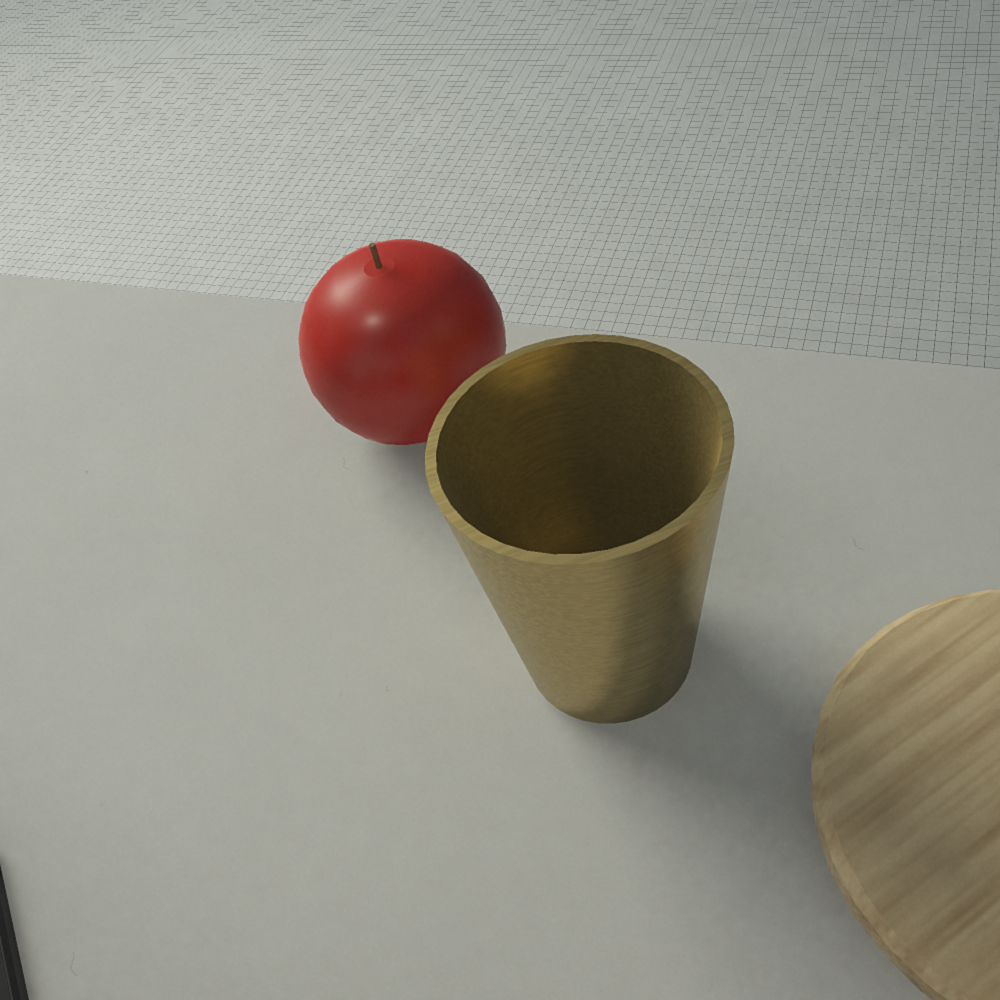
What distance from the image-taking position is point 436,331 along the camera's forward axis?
36.5cm

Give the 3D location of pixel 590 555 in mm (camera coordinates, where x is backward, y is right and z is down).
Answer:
(-236, 22, 13)

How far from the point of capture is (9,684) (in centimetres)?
37.4

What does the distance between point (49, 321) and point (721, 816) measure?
1.376 feet

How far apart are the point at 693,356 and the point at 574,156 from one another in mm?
1754

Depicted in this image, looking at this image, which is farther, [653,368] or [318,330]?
[318,330]

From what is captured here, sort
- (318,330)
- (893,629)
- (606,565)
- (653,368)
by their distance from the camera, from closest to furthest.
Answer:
(606,565), (653,368), (893,629), (318,330)

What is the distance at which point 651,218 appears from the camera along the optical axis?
73.93 inches

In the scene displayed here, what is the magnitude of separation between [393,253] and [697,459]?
0.520ft

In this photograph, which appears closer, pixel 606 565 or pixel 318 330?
pixel 606 565

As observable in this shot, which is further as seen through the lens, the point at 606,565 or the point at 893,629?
the point at 893,629

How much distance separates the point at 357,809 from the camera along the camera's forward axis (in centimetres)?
31.9

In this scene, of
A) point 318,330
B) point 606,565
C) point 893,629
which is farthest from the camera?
point 318,330

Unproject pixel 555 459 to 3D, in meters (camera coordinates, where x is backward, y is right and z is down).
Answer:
(-0.314, 0.018, -0.013)

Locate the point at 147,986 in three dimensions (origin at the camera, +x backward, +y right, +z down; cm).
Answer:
(-29.5, -10.5, 14.4)

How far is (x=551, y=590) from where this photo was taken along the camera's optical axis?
24.9 cm

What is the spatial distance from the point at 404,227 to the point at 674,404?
180.3 cm

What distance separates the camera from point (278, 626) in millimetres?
371

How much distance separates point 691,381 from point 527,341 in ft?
0.612

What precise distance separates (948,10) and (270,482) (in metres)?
2.318

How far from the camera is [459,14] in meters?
2.556

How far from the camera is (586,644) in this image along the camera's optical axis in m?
0.273

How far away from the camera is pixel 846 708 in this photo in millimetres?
299
